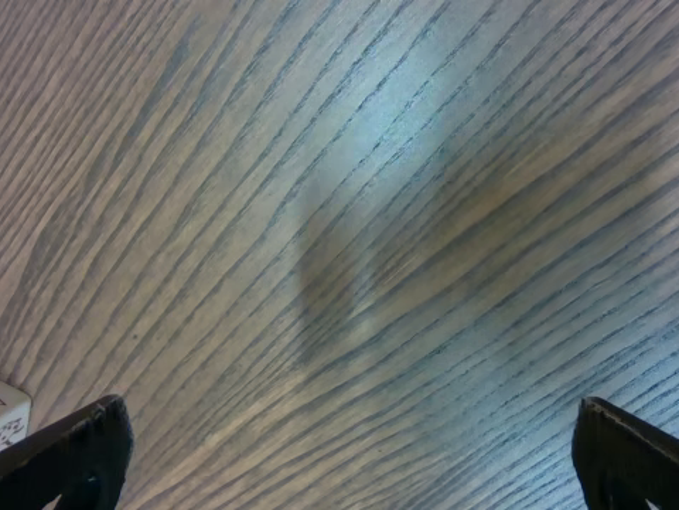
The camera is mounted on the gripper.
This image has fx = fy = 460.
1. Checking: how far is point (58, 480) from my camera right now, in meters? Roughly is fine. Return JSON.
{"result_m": 0.07}
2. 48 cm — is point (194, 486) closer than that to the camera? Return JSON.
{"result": true}
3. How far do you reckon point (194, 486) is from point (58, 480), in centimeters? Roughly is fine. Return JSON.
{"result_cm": 17}
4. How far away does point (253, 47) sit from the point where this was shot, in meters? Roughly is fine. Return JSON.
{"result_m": 0.17}
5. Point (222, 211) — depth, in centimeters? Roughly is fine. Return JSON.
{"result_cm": 19}
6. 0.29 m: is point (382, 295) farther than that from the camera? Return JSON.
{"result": false}
